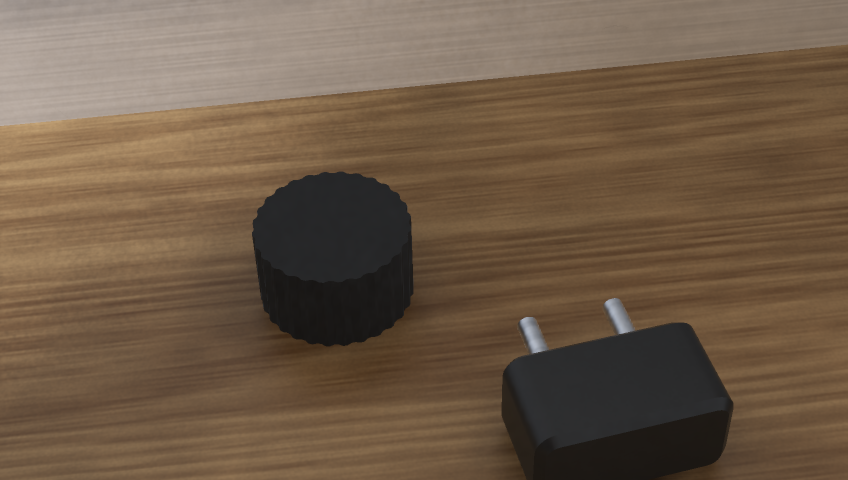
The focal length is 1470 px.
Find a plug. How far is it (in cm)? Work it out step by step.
Location: (615, 403)
Edge pixels: (502, 388), (725, 388)
Size in pixels = 725 − 502 = 223 px
True size ≈ 4.3 cm
Distance = focal length × true size ÷ size in pixels = 1470 × 4.3 ÷ 223 = 28.3 cm
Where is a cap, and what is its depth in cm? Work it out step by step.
Location: (334, 258)
Edge pixels: (329, 173), (335, 344)
Size in pixels = √((335 − 329)² + (344 − 173)²) = 171 px
True size ≈ 3.9 cm
Distance = focal length × true size ÷ size in pixels = 1470 × 3.9 ÷ 171 = 33.5 cm
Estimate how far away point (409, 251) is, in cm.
32.0
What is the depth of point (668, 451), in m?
0.286
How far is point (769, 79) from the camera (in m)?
0.382
